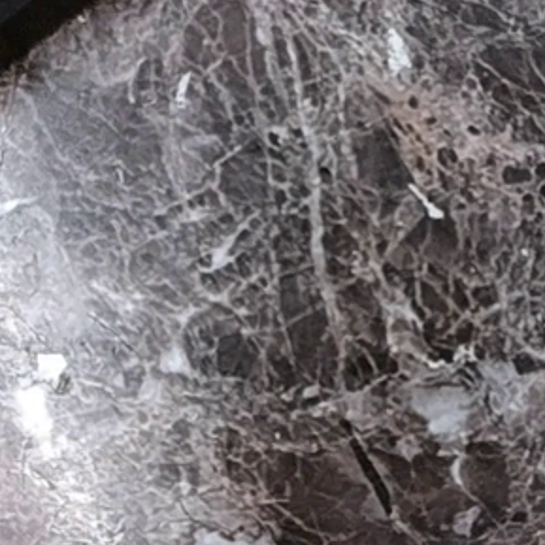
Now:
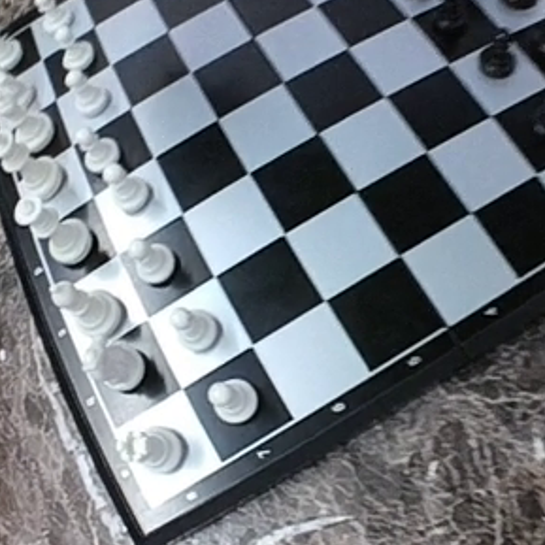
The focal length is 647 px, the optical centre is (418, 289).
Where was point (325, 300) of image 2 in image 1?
out of view
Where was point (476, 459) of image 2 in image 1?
[270, 67]
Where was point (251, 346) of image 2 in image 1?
out of view
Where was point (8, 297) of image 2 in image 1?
out of view
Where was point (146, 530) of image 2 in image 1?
out of view
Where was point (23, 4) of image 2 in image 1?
out of view
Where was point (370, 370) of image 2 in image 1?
out of view
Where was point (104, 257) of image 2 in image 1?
out of view
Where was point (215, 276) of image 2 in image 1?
out of view
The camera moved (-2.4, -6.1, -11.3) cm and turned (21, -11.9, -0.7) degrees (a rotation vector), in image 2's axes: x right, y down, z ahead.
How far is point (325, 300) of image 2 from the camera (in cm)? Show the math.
Match in image 1: out of view, so can't triangulate
Depth ~ 23.7 cm
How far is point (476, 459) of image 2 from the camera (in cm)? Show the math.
Match in image 1: (270, 67)
Lens distortion: too large to triangulate
Depth ~ 23.6 cm
